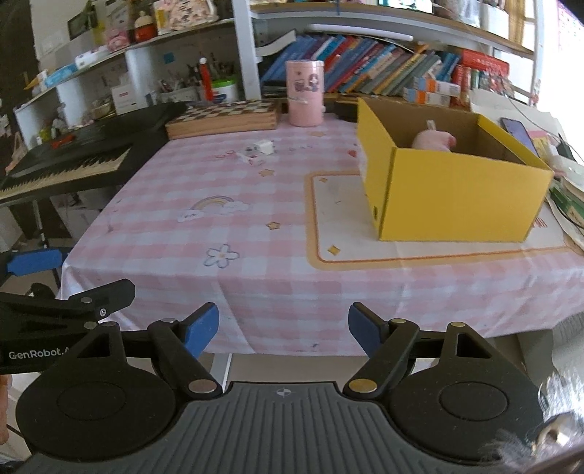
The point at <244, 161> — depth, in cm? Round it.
about 49 centimeters
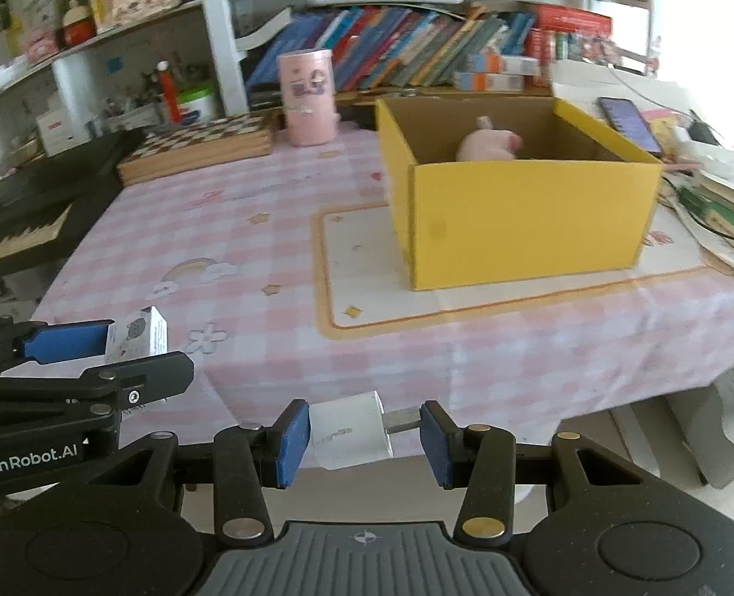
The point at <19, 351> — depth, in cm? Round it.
about 14 centimeters
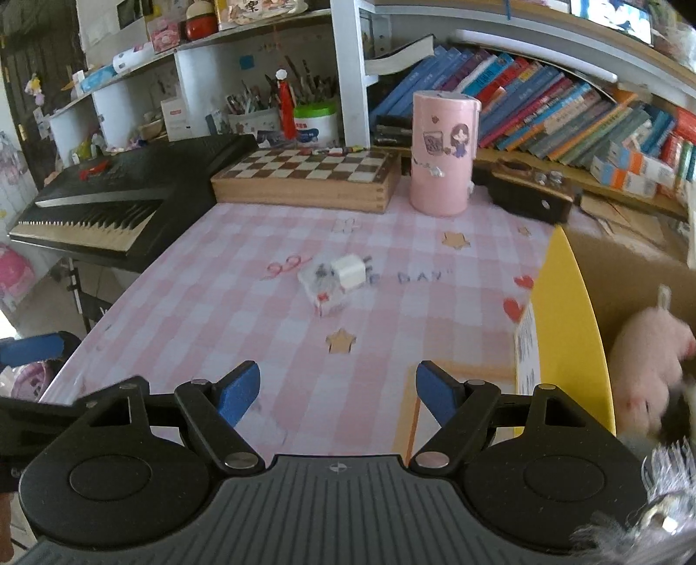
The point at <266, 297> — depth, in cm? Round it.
about 34 centimeters
